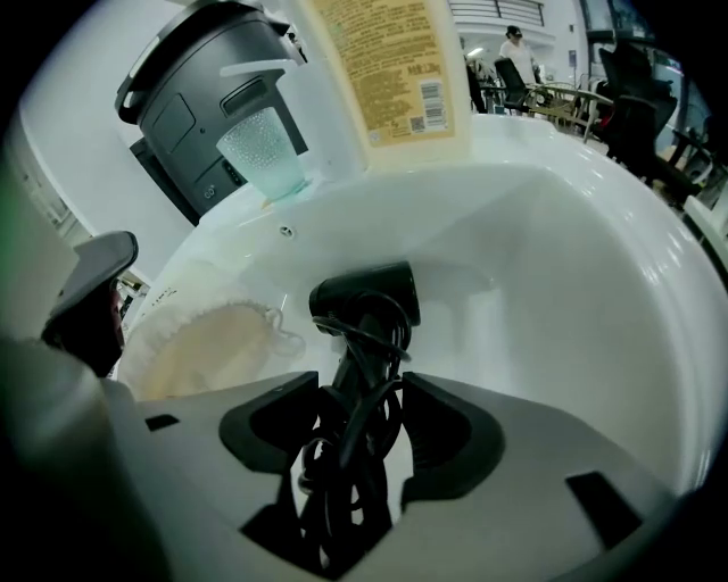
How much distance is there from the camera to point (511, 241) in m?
0.141

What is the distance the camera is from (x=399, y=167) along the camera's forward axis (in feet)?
0.427

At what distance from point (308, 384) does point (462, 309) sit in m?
0.190

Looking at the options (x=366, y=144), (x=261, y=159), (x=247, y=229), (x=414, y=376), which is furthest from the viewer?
(x=247, y=229)

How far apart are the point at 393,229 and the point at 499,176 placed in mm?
112

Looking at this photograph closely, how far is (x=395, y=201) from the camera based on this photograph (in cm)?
15.2

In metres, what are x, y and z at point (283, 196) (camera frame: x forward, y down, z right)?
(0.188, -0.115, -0.099)

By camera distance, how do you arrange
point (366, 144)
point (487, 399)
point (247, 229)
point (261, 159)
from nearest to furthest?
point (487, 399) → point (366, 144) → point (261, 159) → point (247, 229)

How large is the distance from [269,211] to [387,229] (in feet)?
0.501

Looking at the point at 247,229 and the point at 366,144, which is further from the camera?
the point at 247,229

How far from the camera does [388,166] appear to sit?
0.437ft

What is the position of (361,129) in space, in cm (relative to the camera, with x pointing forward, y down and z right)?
(11.2, -13.2, -0.2)

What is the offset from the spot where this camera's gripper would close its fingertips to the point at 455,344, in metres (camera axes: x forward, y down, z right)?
(0.079, 0.014, 0.117)

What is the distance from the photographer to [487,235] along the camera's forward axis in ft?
0.498

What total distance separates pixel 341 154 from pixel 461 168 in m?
0.107

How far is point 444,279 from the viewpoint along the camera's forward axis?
0.208 m

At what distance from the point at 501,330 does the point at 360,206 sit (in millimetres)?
208

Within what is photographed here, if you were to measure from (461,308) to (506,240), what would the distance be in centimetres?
9.5

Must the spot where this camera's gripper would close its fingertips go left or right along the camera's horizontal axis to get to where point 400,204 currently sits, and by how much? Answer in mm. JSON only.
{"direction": "right", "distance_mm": 43}

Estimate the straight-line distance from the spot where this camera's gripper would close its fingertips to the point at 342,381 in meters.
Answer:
0.010

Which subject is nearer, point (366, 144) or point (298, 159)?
point (366, 144)

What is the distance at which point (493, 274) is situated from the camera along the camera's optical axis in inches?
6.97

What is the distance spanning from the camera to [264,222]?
0.201 meters

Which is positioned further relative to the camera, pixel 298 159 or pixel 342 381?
pixel 298 159

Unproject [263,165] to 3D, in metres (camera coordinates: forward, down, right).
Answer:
(0.153, -0.139, -0.113)

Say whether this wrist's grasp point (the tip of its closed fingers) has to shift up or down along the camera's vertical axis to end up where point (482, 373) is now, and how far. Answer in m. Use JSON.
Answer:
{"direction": "down", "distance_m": 0.042}

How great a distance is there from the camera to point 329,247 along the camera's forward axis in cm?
21.0
